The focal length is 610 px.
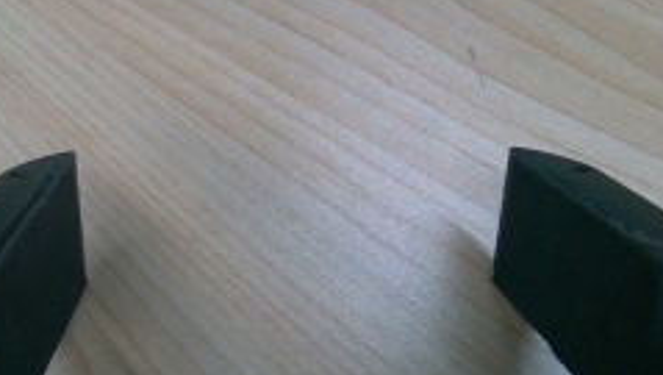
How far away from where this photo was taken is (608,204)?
3.05 inches

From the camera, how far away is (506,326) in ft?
0.352

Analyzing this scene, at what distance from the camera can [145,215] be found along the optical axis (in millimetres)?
106

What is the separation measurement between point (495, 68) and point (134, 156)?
3.00 inches

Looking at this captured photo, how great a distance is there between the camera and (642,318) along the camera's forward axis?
0.070 meters

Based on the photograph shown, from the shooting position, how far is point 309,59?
126 mm

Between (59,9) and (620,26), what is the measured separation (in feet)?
0.404

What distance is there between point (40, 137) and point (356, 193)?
0.062 metres

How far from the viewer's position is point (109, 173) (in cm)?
10.9

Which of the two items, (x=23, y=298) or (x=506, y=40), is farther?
(x=506, y=40)

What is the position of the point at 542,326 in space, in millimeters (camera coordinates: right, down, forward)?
(27, 18, 86)

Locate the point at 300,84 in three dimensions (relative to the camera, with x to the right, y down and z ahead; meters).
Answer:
(-0.006, -0.021, 0.123)

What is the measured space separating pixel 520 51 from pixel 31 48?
10.4 cm

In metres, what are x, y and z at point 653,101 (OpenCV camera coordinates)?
(0.064, -0.018, 0.132)

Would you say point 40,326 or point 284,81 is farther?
point 284,81

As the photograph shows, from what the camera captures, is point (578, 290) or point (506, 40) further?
point (506, 40)

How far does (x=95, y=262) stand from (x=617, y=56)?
11.4 cm

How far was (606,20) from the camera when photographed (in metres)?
0.140

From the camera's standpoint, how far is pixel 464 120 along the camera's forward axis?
0.407ft

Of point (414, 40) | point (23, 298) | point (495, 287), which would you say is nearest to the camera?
point (23, 298)

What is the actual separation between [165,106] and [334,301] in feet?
0.163

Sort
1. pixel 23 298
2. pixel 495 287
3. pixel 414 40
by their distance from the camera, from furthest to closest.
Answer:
pixel 414 40 → pixel 495 287 → pixel 23 298

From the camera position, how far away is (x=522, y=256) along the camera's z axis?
0.290 ft
